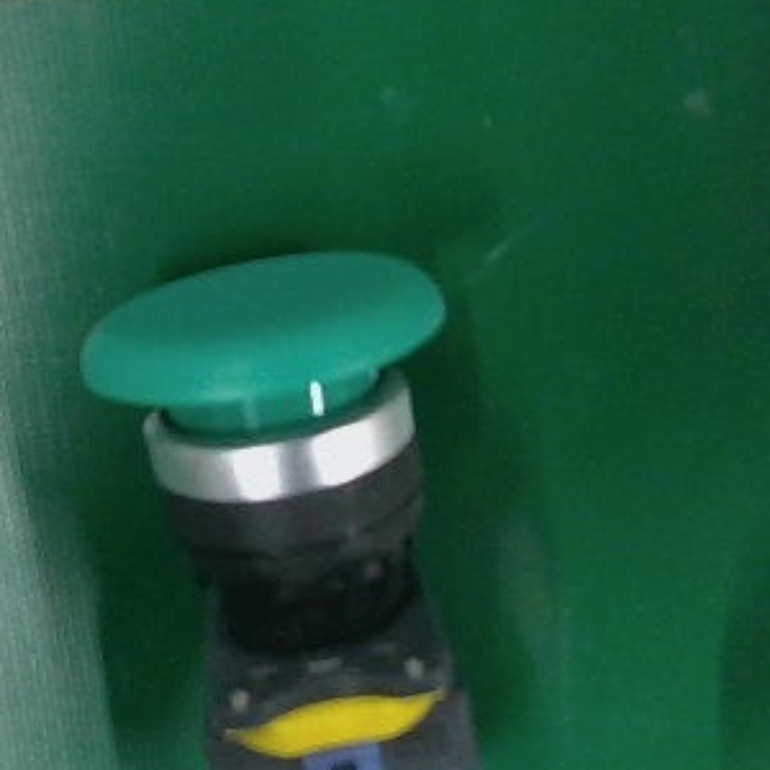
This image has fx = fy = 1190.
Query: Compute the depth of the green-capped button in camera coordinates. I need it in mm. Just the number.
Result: 124
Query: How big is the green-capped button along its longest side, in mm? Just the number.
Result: 40
